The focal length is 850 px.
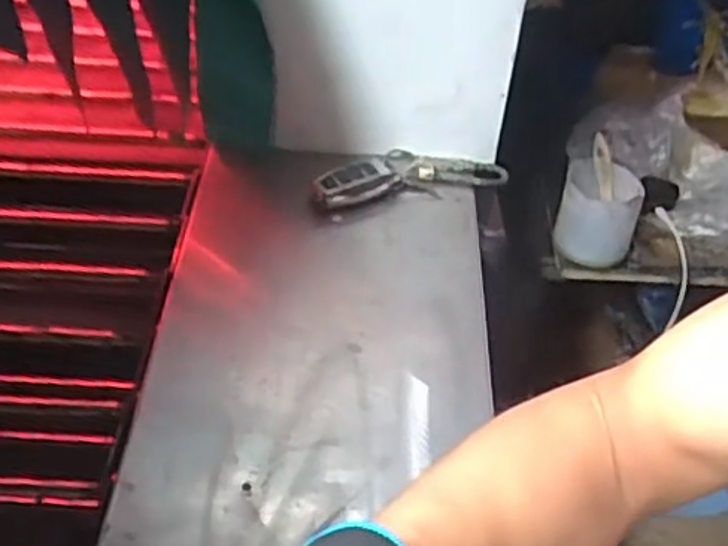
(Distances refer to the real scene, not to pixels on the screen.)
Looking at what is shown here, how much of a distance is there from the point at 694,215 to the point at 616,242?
0.116m

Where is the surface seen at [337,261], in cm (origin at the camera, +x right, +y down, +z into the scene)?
(-2.0, -0.9, 66.8)

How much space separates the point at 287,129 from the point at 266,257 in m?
0.156

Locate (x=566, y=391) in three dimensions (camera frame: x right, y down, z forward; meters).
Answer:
(0.102, 0.060, 0.424)

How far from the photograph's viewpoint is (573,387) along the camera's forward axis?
1.396 feet

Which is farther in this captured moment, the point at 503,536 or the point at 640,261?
the point at 640,261

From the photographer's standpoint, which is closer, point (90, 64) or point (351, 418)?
point (351, 418)

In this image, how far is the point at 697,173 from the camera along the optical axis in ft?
3.465

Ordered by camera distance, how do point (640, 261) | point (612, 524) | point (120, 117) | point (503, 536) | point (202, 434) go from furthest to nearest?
point (640, 261) → point (120, 117) → point (202, 434) → point (612, 524) → point (503, 536)

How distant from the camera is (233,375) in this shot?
22.43 inches

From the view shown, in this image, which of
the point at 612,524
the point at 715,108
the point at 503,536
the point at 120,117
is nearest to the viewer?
the point at 503,536

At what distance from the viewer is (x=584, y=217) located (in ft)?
3.159

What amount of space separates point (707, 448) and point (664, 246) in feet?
2.330

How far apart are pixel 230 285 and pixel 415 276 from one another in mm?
141

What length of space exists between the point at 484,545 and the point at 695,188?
844 millimetres

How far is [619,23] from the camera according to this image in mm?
1223

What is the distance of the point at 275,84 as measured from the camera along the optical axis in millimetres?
733

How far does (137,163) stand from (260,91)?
0.664ft

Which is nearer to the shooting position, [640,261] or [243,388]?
[243,388]

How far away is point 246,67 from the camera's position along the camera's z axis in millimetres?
715

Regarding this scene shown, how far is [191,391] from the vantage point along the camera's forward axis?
55.0cm

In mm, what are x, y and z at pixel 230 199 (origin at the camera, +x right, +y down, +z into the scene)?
(-113, -62, 719)

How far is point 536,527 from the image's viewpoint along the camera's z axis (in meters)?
0.357
